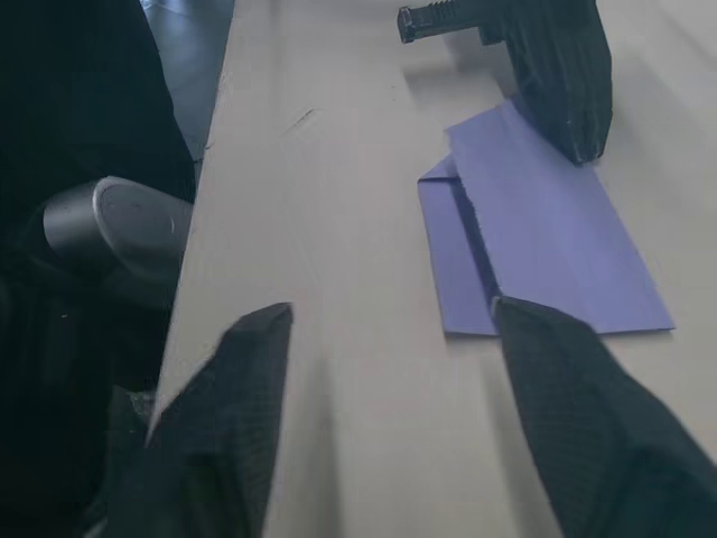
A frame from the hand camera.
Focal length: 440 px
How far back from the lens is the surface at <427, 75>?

211 mm

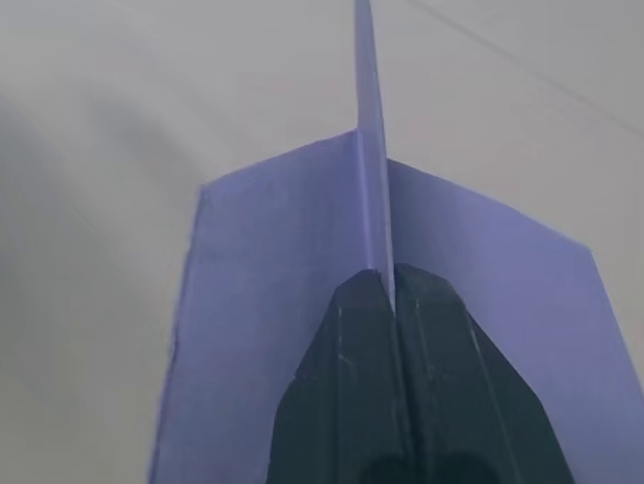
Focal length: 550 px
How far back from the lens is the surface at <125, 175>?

204 mm

